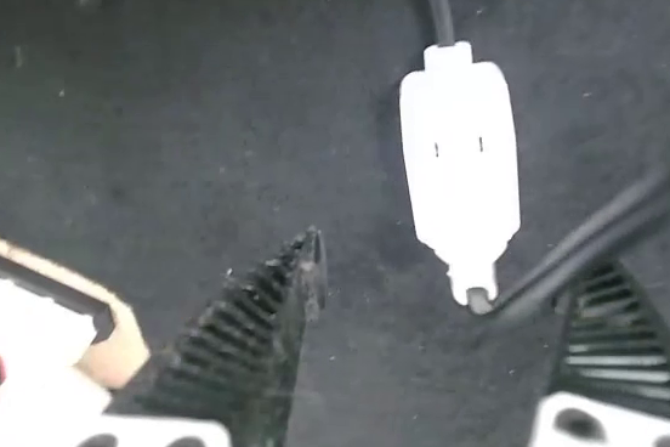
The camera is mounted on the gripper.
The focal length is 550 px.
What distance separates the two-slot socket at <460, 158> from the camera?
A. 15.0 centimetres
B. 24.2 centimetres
A.
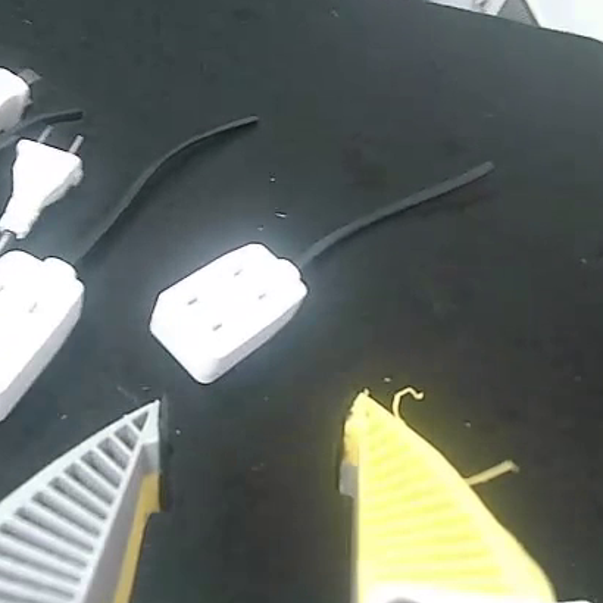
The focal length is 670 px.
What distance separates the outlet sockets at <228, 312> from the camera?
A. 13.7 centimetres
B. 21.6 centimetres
B.
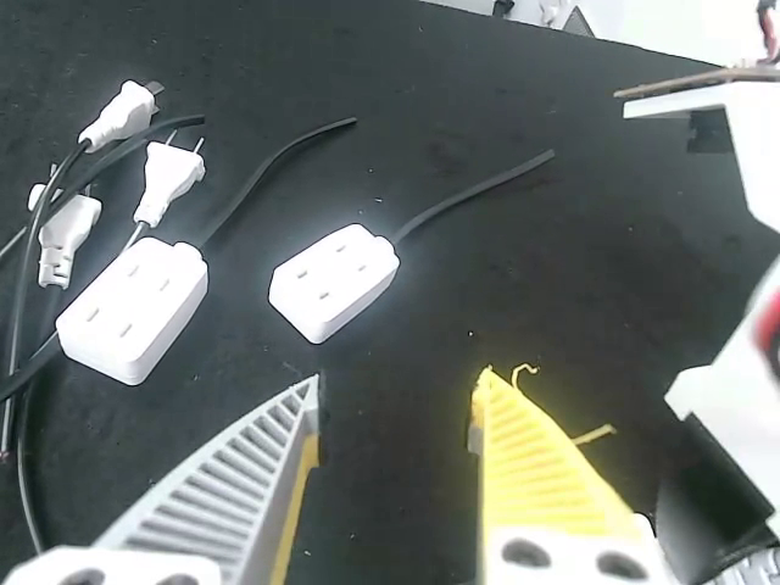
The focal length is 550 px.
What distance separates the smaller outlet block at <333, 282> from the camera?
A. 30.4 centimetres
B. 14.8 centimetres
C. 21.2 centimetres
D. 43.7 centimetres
C.
